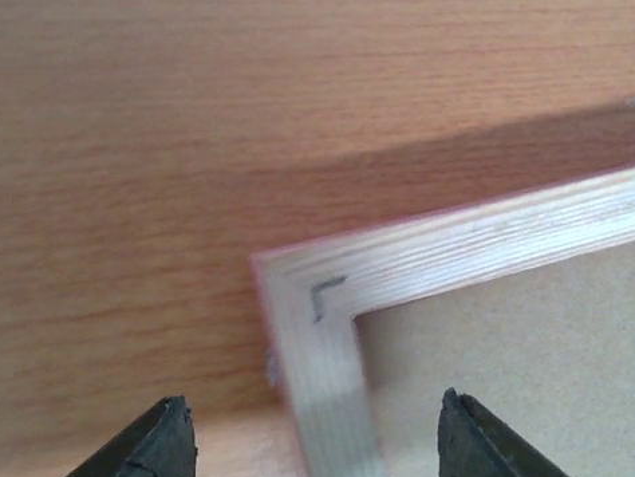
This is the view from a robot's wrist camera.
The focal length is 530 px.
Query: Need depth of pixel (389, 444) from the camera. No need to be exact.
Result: ~12 cm.
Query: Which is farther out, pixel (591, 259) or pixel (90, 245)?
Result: Pixel (591, 259).
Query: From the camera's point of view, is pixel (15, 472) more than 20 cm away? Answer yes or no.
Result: No.
